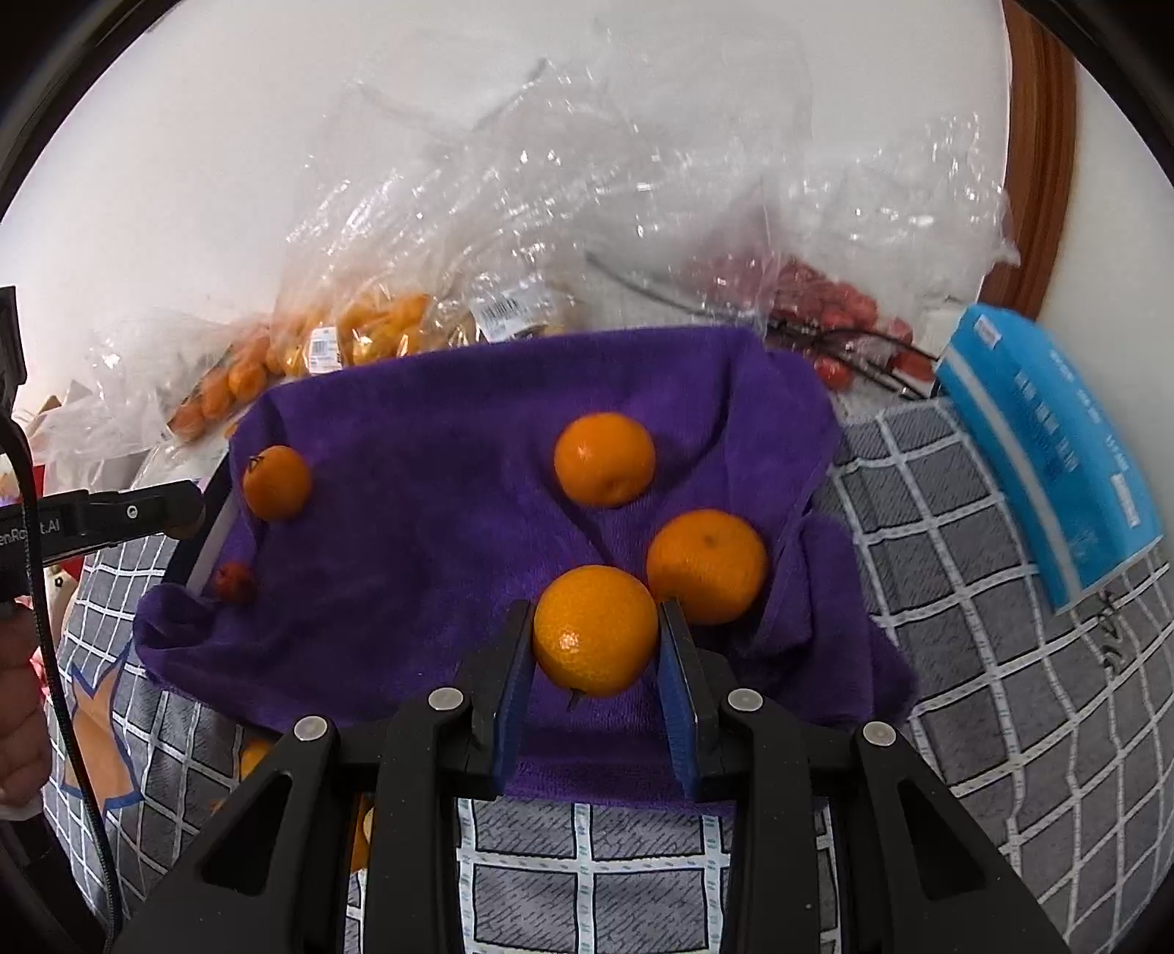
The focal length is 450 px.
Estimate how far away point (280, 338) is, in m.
0.33
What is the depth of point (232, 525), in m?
0.21
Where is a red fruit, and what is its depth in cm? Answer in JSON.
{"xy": [235, 583], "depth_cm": 17.6}
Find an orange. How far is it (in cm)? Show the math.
Location: (596, 629)
Opposite edges: (533, 625), (658, 637)
Span in the image = sqrt((658 - 533)^2 + (637 - 625)^2) = 126 px
Actual span ≈ 3.0 cm
Depth = focal length * actual span / span in the image = 450 * 3.0 / 126 = 10.7 cm
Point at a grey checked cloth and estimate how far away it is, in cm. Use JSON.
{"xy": [954, 587], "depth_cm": 14.4}
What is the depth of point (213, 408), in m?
0.30
